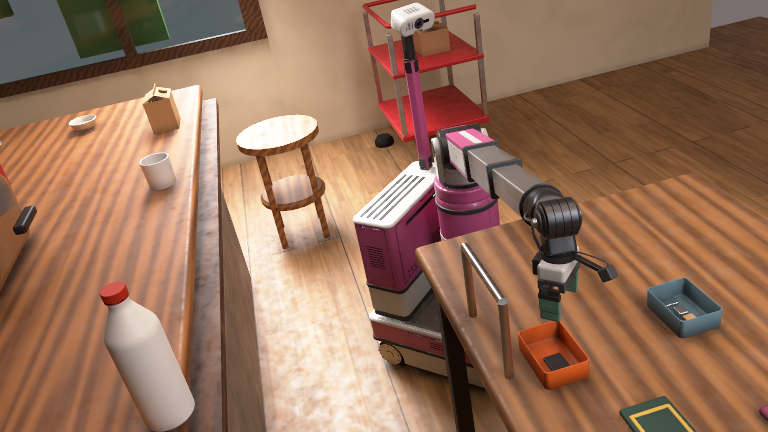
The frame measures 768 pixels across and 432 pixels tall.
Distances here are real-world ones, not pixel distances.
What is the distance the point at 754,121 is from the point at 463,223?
2.728m

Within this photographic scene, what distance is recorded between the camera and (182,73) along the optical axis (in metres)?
4.391

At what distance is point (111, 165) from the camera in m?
2.255

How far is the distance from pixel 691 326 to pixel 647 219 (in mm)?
483

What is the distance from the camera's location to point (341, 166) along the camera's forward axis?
443.8cm

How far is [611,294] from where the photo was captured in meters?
1.534

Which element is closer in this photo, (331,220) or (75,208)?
(75,208)

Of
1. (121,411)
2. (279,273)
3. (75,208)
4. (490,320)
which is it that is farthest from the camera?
(279,273)

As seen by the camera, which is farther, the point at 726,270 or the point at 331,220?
the point at 331,220

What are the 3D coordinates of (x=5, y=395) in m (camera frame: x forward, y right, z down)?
(1.270, -0.747, 0.354)

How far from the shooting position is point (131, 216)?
1874 millimetres

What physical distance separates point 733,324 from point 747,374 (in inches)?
5.87

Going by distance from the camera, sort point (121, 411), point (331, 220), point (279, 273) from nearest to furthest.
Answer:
1. point (121, 411)
2. point (279, 273)
3. point (331, 220)

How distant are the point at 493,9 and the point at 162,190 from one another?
339.1 cm

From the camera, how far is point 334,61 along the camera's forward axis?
4595 mm

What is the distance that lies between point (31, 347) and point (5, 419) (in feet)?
0.709

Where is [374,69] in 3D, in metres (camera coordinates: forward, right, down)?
(4.344, -0.064, -0.989)

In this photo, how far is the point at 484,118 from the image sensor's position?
3.959m

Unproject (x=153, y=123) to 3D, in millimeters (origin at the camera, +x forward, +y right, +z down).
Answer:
(2438, -873, -351)

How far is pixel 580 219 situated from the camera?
3.808ft

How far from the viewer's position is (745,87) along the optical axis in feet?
14.614

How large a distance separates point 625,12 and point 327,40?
7.599 ft

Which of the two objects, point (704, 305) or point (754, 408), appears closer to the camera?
point (754, 408)
